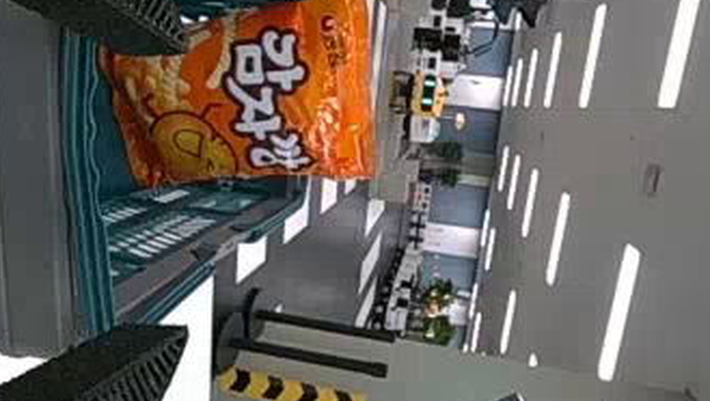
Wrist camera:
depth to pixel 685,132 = 3.27 m
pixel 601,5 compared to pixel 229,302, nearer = Pixel 229,302
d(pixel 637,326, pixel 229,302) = 3.07 m
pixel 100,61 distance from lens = 0.38 m
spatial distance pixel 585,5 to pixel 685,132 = 3.90 m
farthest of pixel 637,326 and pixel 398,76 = Pixel 398,76
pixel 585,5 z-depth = 6.35 m
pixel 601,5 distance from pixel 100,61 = 6.52 m
